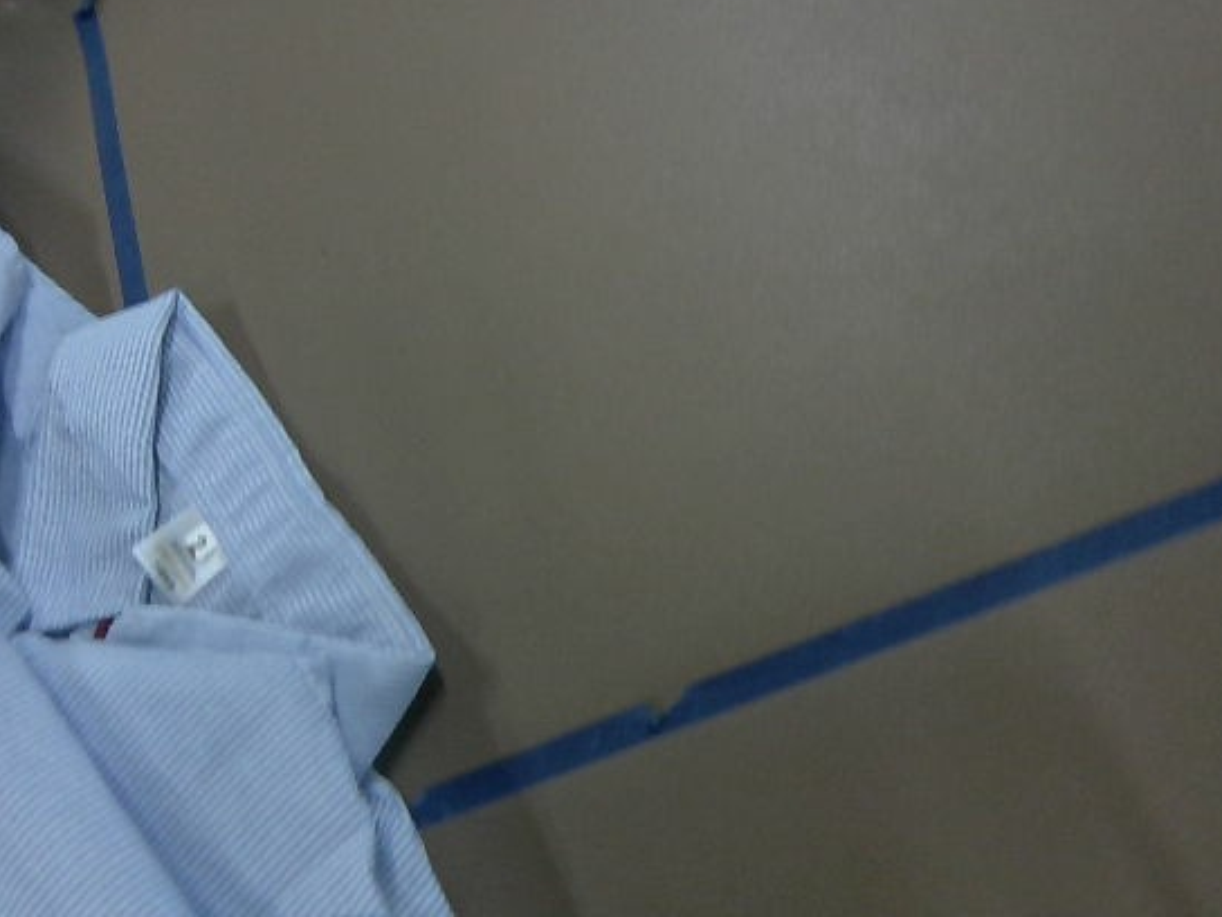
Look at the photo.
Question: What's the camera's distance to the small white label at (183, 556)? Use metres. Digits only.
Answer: 0.334

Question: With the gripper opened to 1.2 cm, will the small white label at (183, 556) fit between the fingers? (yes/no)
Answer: No.

